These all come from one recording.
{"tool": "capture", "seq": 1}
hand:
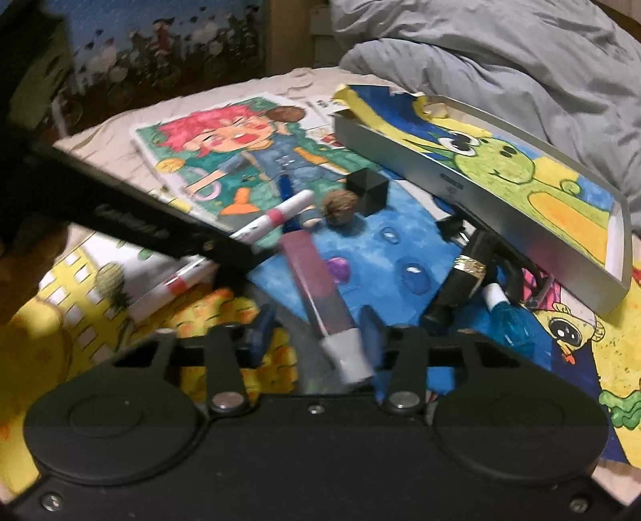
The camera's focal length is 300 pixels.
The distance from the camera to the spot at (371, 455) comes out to 4.1 cm.
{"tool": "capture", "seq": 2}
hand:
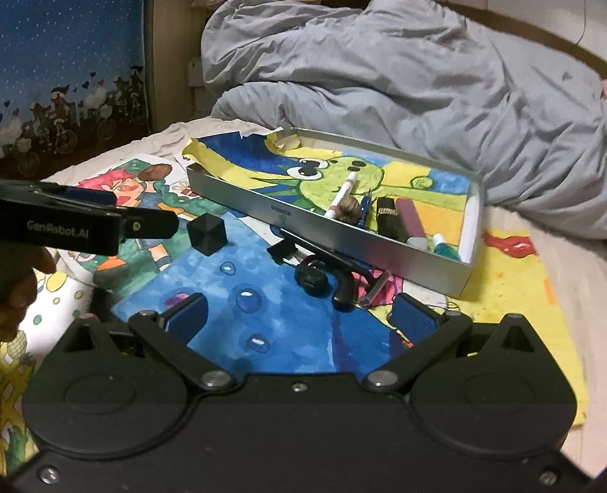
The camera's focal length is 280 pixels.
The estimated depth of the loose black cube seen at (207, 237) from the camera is 25.1 cm.
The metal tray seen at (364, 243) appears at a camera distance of 23.3 cm.
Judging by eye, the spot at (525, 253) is 24.5 cm from the camera.
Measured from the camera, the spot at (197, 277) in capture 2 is 22.9 cm away.
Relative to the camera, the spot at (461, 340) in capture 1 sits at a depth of 8.2 cm.
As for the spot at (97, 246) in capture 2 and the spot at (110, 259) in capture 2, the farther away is the spot at (110, 259) in capture 2.
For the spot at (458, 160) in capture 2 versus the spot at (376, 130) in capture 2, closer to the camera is the spot at (458, 160) in capture 2.
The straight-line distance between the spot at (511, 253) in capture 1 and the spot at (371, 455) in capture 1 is 22.5 cm.
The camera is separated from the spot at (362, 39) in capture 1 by 67.7 cm.
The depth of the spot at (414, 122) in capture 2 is 42.7 cm.
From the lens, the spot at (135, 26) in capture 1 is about 62.1 cm away.
